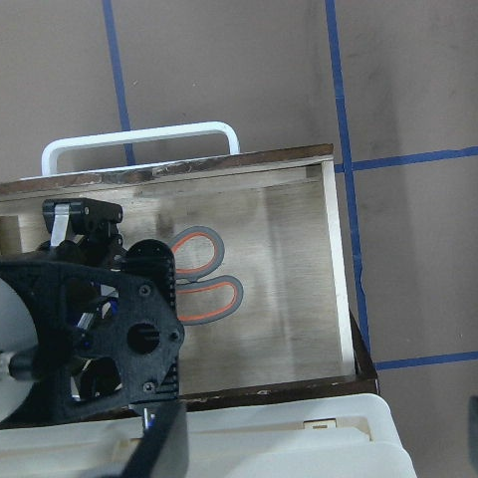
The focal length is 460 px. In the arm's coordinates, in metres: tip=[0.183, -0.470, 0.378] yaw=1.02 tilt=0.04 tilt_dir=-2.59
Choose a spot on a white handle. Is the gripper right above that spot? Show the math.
White handle: at (59, 146)
Going straight down, the gripper lands at: (313, 281)
Gap right in the image ≈ -0.216 m
Gap up in the image ≈ 0.123 m
Image right, in the arm's axes = (cos(yaw), sin(yaw)) = (cos(1.02), sin(1.02)) = (0.523, 0.852)
Image up, in the arm's axes = (-sin(yaw), cos(yaw)) = (-0.852, 0.523)
Move = gap right × image right + gap up × image up = -0.216 × (0.523, 0.852) + 0.123 × (-0.852, 0.523) = (-0.218, -0.120) m
Target = tip + move = (0.183, -0.470) + (-0.218, -0.120) = (-0.035, -0.590) m
Length of the move = √((-0.218)² + (-0.120)²) = 0.249 m
Lined up (within 0.02 m)? 0.249 ≥ 0.02, so no
